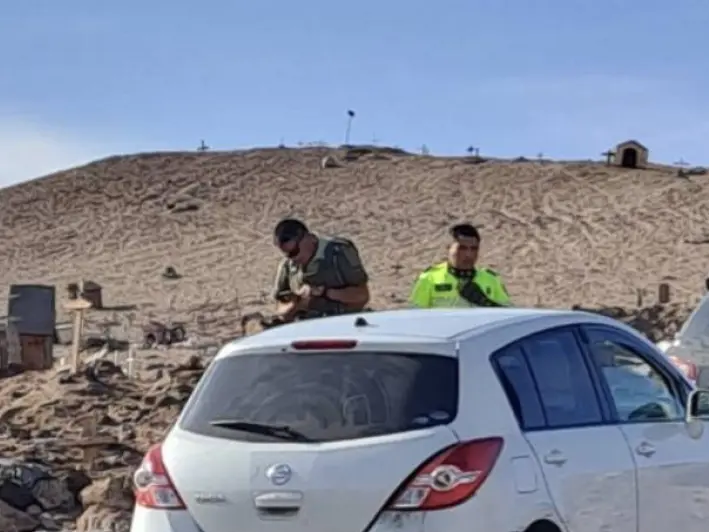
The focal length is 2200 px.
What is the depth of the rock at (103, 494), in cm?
1376.6
